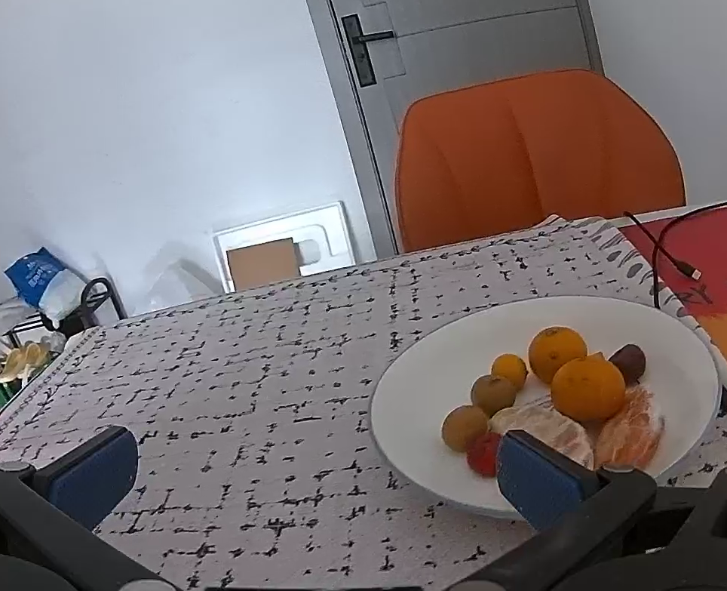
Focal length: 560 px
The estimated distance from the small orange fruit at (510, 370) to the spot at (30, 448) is forty-one centimetres.
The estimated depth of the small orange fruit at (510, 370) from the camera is thirty-six centimetres.
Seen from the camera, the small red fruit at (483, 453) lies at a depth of twenty-nine centimetres.
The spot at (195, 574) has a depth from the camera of twenty-eight centimetres.
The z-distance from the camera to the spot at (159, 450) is forty centimetres.
